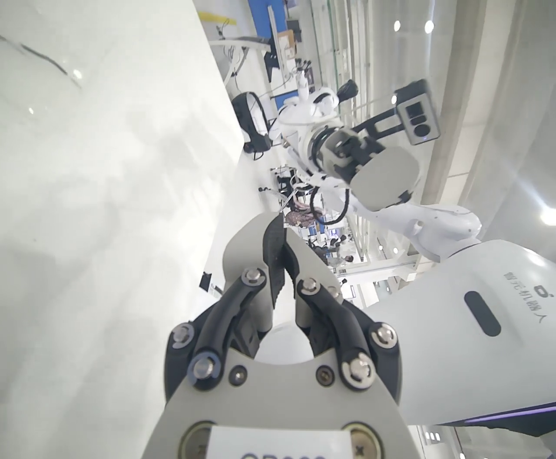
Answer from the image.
Q1. Hey, which is nearer the camera, the point at column 150, row 241 or the point at column 348, row 24? Answer in a sentence.
A1. Between the point at column 348, row 24 and the point at column 150, row 241, the nearer to the camera turns out to be the point at column 150, row 241.

Q2. Hey, which is nearer the camera, the point at column 489, row 332 or the point at column 240, row 200? Answer in a sentence.
A2. Between the point at column 240, row 200 and the point at column 489, row 332, the nearer to the camera turns out to be the point at column 489, row 332.

Q3. Hey, which is nearer the camera, the point at column 350, row 28 or the point at column 231, row 97? Answer in a sentence.
A3. Between the point at column 231, row 97 and the point at column 350, row 28, the nearer to the camera turns out to be the point at column 231, row 97.

Q4. Could you tell me how far apart the point at column 417, row 40 and the point at column 150, row 241 really are? I need it in m. Answer in a sentence.
A4. Taking depth into account, the point at column 417, row 40 and the point at column 150, row 241 are 5.53 metres apart.

Q5. What's the z-distance of the point at column 417, row 40 from the camera? I need it in m. Answer in a sentence.
A5. From where the picture was taken, the point at column 417, row 40 is about 3.56 metres away.

